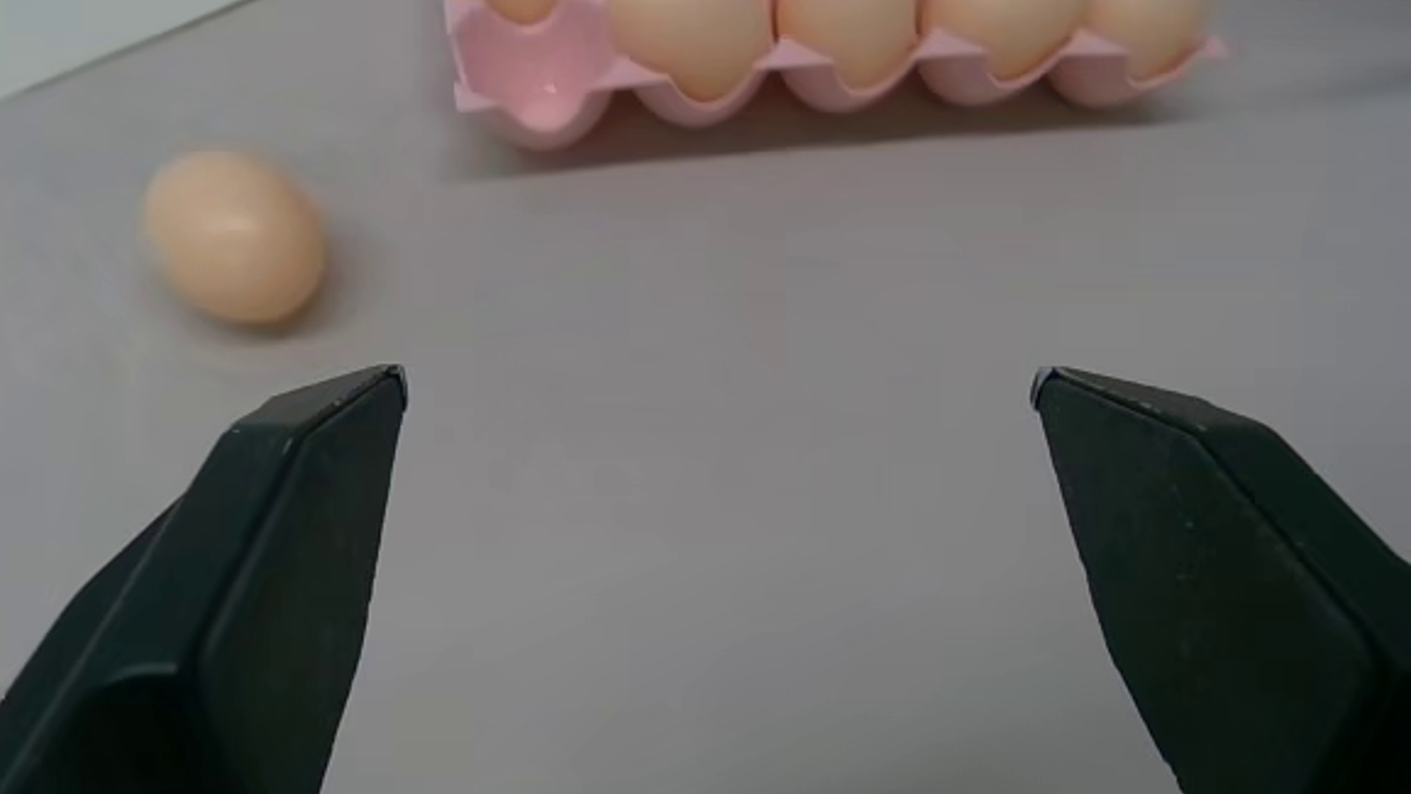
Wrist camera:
[request] Edge to edge, how wide is the loose egg?
[reply] Around 0.045m across.
[request] How far does the camera sit from the loose egg?
[reply] I'd say 0.211m.
